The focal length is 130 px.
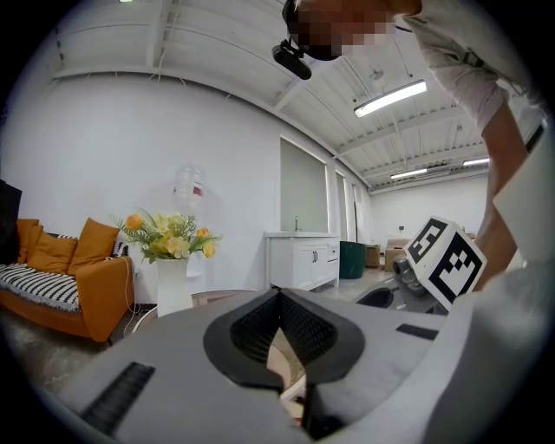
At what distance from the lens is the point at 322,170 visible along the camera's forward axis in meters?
2.922

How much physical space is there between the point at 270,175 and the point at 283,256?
3.750ft

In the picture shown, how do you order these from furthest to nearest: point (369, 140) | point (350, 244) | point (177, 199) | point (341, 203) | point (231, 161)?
point (341, 203)
point (369, 140)
point (350, 244)
point (231, 161)
point (177, 199)

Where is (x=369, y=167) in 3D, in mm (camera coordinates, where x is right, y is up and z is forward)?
(3025, 1808, 3629)

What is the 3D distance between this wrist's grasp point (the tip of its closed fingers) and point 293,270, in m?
1.207

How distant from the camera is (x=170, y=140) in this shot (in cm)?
102.0

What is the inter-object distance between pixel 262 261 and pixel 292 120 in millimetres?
2359

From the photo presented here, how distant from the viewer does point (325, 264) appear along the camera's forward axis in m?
1.577

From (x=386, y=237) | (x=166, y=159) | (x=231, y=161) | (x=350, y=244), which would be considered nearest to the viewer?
(x=166, y=159)

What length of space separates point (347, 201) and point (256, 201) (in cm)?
305.8

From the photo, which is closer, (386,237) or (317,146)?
(317,146)

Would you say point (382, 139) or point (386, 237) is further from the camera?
point (386, 237)

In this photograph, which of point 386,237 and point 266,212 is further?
point 386,237

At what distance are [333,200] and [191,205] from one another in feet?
9.316

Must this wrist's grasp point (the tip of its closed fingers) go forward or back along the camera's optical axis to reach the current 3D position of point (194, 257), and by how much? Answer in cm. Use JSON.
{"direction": "forward", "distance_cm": 77.3}

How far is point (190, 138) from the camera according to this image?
1.153 meters

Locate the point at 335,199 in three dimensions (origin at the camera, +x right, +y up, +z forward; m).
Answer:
(1.336, 0.548, 2.913)

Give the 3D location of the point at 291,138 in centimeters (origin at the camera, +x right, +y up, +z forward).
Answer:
(25.2, 160.0, 222.8)

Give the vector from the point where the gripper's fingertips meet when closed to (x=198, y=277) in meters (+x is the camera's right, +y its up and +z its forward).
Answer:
(-0.622, -0.367, 0.752)

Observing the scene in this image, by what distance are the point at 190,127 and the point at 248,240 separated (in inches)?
59.87

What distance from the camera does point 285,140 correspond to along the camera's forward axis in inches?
87.35

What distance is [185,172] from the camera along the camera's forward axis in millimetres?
916

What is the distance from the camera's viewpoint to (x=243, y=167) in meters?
1.552

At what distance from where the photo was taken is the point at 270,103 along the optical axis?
166.4 centimetres

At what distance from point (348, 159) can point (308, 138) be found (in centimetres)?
155.9

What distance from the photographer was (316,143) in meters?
2.751

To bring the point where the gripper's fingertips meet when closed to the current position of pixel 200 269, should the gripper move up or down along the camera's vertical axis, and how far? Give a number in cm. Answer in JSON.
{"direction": "down", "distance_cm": 31.3}
